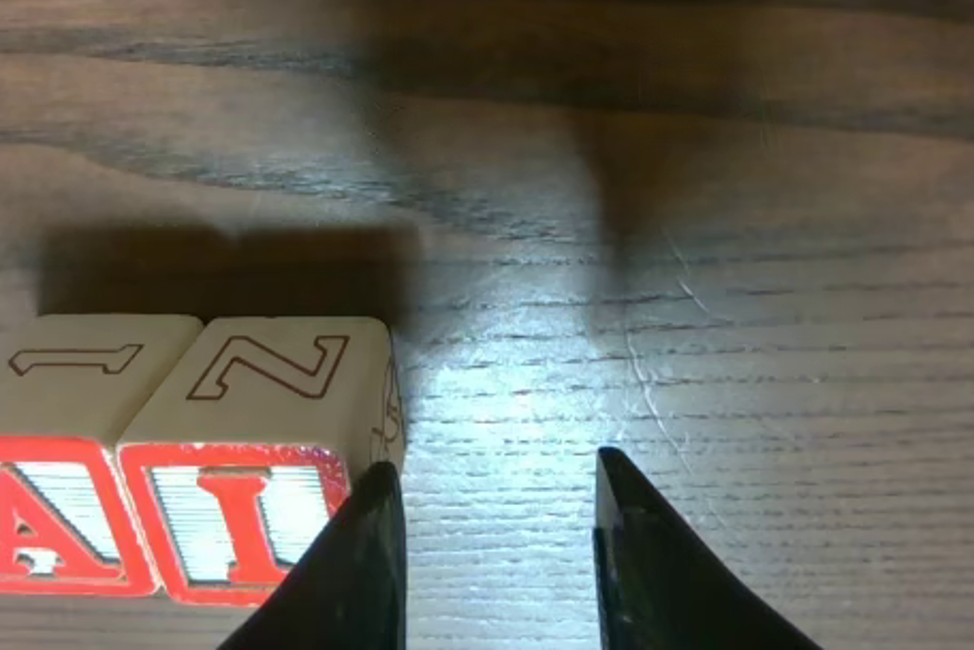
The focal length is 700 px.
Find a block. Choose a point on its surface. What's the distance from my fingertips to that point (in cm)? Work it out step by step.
Where the fingertips would meet: at (478, 517), depth ~ 9.5 cm
Block: at (5, 454), depth ~ 8.8 cm
Ahead = object depth - fingertip depth = 8.8 - 9.5 = -0.7 cm
Right of the fingertips ~ -6.1 cm
Down from the fingertips ~ -1.0 cm
Total distance = sqrt(ahead**2 + right**2 + down**2) = sqrt((-0.7)**2 + (-6.1)**2 + (-1.0)**2) = 6.2 cm
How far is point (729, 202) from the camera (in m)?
0.099
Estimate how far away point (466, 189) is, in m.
0.100
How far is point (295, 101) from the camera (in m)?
0.096
